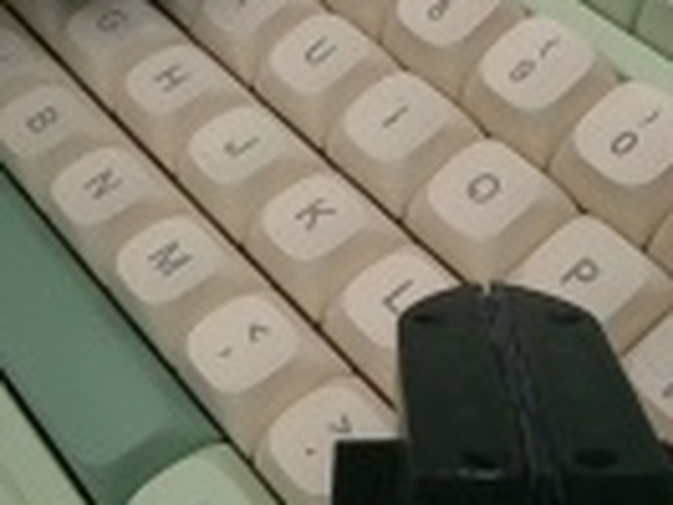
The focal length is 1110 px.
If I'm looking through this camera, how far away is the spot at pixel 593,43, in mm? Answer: about 164 millimeters
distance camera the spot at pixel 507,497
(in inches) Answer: about 3 inches
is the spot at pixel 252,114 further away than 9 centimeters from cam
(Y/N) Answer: Y
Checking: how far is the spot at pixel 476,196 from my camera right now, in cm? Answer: about 15 centimeters
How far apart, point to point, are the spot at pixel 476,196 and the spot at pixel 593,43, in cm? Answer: about 3 centimeters
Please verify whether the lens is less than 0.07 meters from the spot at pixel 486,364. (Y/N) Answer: N
